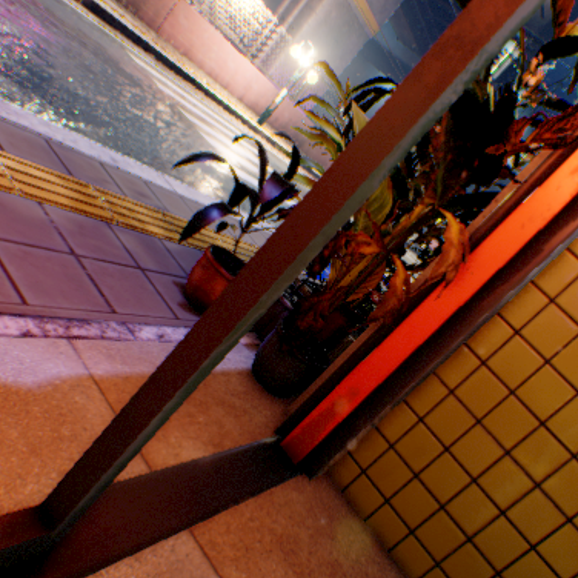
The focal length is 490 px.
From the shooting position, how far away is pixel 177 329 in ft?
7.09

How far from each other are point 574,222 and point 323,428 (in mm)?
1163

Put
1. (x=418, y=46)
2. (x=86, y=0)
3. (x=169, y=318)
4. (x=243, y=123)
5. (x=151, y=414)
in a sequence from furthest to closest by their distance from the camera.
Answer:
(x=418, y=46)
(x=243, y=123)
(x=86, y=0)
(x=169, y=318)
(x=151, y=414)

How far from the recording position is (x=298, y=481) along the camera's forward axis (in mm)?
1863

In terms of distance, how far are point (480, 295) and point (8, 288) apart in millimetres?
1560

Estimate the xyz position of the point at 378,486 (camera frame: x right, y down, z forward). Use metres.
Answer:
(0.38, 0.82, 1.94)

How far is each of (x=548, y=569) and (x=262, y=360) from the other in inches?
55.0

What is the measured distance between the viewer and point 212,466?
1.59 m

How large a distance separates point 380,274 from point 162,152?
141 inches

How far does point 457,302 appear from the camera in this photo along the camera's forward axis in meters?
1.70

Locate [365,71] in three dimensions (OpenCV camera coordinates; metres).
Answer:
(5.48, -14.89, 35.21)

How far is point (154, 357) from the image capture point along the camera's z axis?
74.2 inches

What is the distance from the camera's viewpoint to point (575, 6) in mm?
26543

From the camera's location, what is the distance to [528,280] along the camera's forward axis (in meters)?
1.72

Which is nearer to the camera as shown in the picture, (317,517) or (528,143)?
(528,143)

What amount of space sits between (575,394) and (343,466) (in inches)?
37.8

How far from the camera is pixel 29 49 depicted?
4779 mm

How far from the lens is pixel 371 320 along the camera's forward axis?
1.86m

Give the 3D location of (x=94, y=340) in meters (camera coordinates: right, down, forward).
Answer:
(-0.65, 0.18, 1.73)

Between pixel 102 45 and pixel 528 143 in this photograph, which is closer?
pixel 528 143

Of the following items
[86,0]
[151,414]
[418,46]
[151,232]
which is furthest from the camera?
[418,46]

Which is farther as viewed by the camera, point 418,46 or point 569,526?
point 418,46

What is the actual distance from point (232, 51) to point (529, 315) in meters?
13.7
